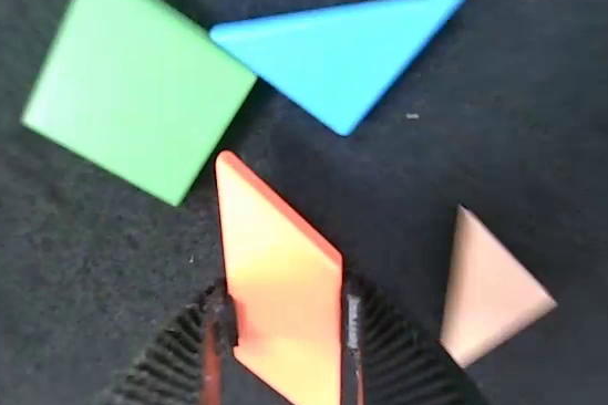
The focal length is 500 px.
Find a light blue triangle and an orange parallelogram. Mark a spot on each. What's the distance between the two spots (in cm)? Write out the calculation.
Light blue triangle: pixel (341, 49), depth ≈ 10.7 cm
Orange parallelogram: pixel (279, 267), depth ≈ 12.1 cm
Gap across the image ≈ 5.0 cm
Depth gap = 12.1 - 10.7 = 1.4 cm
Total distance = √(gap across the image² + depth gap²) = √(5.0² + 1.4²) = 5.2 cm
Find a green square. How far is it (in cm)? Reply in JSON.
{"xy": [136, 100], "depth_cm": 11.0}
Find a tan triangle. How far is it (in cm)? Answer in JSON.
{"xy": [491, 288], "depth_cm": 13.7}
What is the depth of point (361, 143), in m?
0.124
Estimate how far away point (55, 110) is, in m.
0.110
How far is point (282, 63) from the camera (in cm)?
10.8
